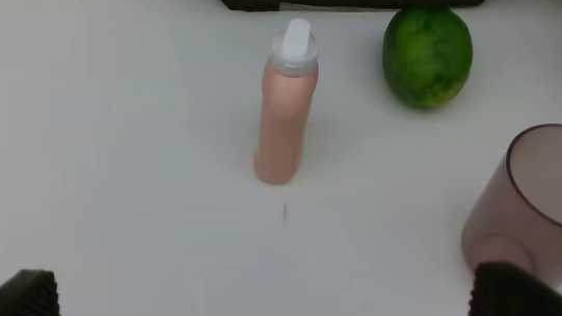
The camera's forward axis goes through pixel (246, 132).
The camera defines the axes x forward, y left, z up. What's the position of the pink bottle relative to it in m? [0.368, -0.022, 0.014]
